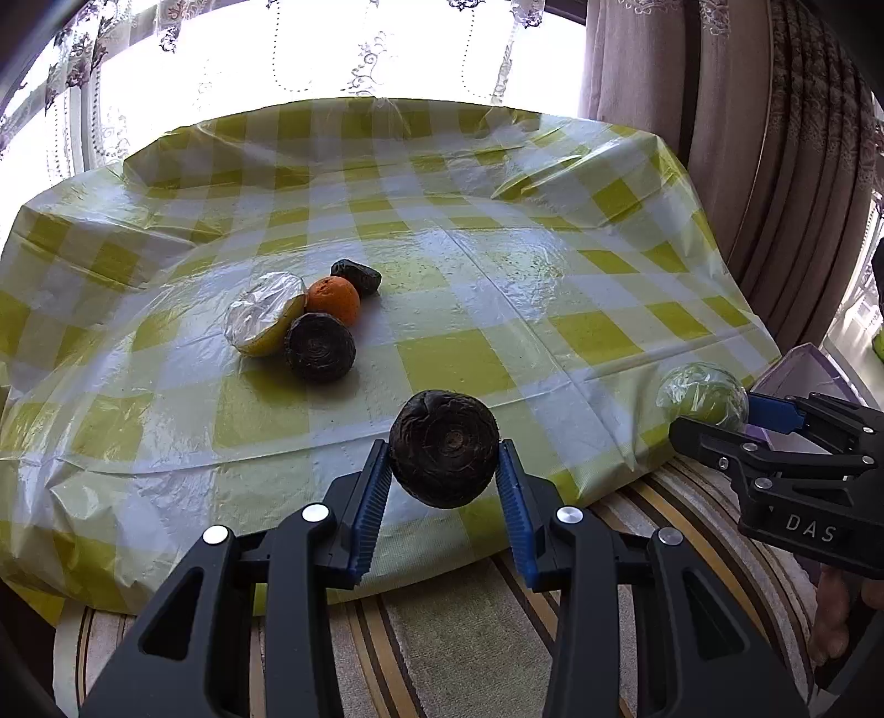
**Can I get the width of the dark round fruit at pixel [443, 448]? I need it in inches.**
About 1.5 inches.

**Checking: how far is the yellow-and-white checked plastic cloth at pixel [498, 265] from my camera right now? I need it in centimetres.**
Approximately 29.7 centimetres.

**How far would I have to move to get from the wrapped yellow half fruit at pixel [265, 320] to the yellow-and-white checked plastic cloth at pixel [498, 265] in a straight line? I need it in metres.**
Around 0.205 metres.

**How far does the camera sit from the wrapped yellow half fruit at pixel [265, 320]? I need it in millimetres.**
171 millimetres.

